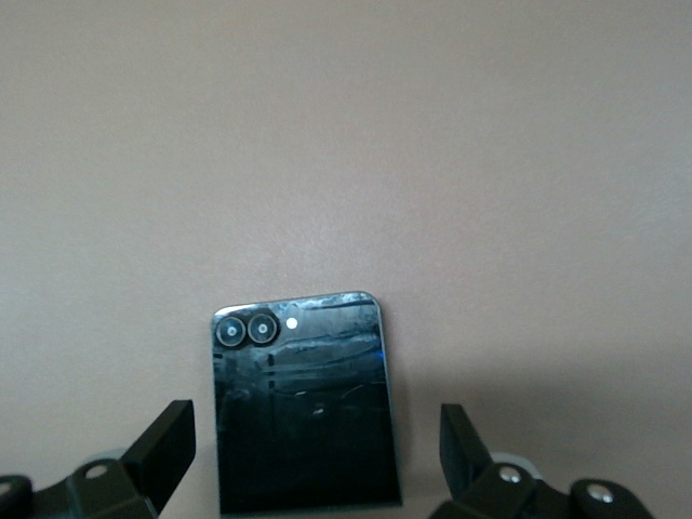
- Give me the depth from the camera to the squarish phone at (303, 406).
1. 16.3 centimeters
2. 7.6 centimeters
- 1
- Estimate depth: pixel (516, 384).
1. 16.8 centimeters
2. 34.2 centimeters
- 1
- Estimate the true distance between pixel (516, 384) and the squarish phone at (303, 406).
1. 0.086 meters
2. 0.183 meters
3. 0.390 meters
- 1
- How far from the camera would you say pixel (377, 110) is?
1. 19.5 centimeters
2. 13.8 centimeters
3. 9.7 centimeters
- 1
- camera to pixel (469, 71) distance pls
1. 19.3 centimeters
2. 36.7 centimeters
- 1
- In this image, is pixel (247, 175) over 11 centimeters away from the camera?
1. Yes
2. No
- 1
